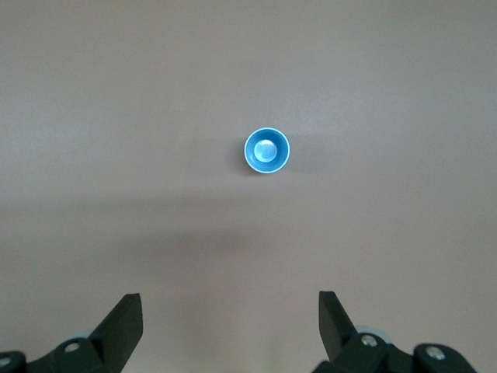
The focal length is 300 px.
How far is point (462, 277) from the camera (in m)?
0.642
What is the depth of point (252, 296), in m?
0.666
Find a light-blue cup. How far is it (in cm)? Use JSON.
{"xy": [266, 147], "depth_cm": 61.7}
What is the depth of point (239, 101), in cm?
61.8
